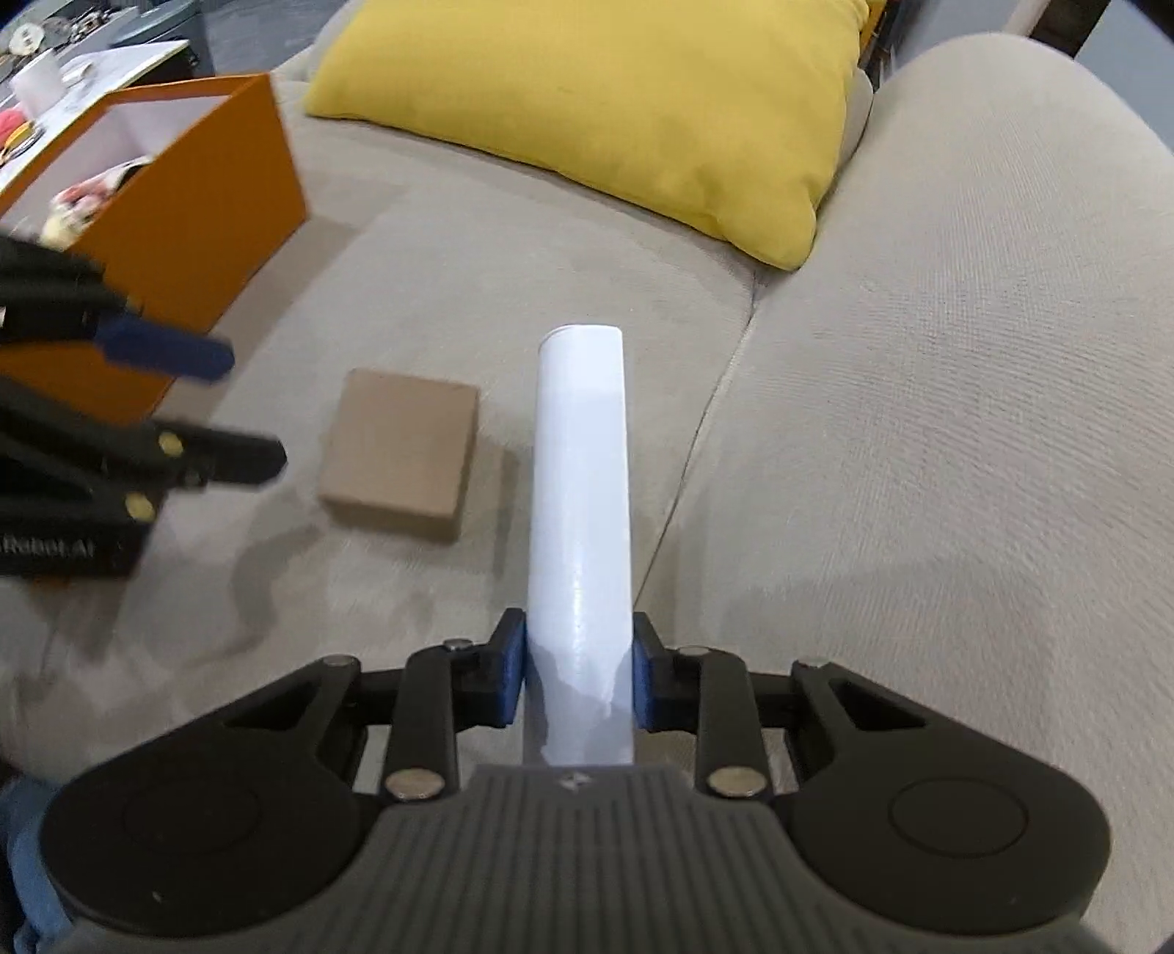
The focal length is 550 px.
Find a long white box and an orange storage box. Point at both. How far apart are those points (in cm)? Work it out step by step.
Long white box: at (582, 507), depth ≈ 13.5 cm
Orange storage box: at (184, 213), depth ≈ 20.8 cm
Difference across the image ≈ 27.5 cm
Depth difference = 20.8 − 13.5 = 7.3 cm
Straight-line distance = √(difference across the image² + depth difference²) = √(27.5² + 7.3²) = 28.5 cm
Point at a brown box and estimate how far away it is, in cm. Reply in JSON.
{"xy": [400, 452], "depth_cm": 21.6}
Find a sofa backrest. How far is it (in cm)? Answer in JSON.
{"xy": [954, 368], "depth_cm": 14.4}
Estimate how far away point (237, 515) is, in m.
0.242
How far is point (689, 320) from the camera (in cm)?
33.2
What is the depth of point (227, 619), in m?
0.223
